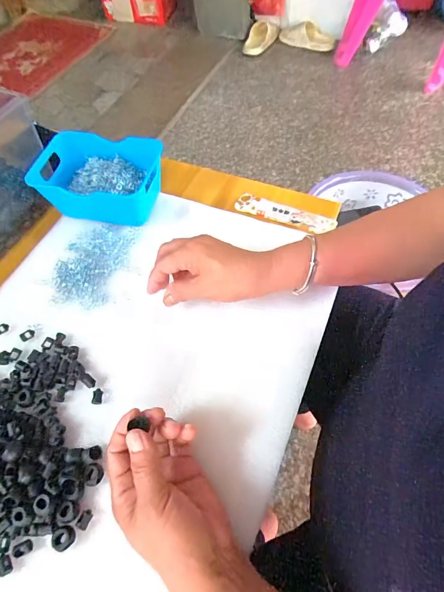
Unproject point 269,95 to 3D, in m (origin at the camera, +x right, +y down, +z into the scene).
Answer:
(0.177, -0.755, 1.313)

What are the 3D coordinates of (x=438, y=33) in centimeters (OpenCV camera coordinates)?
(93.2, -113.1, 150.5)

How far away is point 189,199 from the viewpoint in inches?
19.11

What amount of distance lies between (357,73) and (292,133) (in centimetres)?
47.0

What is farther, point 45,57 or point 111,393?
point 45,57

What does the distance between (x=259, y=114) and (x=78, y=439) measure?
1.29m

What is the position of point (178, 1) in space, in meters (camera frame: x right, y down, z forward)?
(-0.199, -1.335, 1.581)

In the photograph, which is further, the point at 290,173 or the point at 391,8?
the point at 391,8

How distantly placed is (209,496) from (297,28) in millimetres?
1860

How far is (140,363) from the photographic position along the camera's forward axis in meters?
0.37

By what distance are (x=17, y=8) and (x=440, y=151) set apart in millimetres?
2051

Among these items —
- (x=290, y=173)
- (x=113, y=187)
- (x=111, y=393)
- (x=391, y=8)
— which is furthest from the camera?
(x=391, y=8)

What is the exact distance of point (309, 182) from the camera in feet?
3.91

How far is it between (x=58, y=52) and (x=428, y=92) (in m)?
1.56

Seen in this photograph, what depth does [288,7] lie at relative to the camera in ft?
5.05

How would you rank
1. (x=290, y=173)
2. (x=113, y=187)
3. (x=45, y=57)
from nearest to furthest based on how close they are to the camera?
(x=113, y=187), (x=290, y=173), (x=45, y=57)

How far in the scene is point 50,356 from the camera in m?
0.37

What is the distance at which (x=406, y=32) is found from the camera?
1481mm

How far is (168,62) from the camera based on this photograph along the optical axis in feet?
4.60

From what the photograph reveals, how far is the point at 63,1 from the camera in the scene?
1.67 meters

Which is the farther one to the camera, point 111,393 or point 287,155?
point 287,155

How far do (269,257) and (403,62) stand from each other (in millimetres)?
1687

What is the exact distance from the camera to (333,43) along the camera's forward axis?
1542 millimetres
